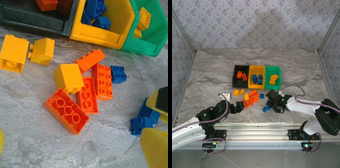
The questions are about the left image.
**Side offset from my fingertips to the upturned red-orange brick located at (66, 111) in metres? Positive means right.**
-0.007

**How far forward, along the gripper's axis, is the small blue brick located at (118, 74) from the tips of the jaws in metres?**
0.181

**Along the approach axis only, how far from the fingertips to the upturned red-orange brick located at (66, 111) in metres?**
0.096

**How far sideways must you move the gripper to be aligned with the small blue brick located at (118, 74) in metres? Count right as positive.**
0.091

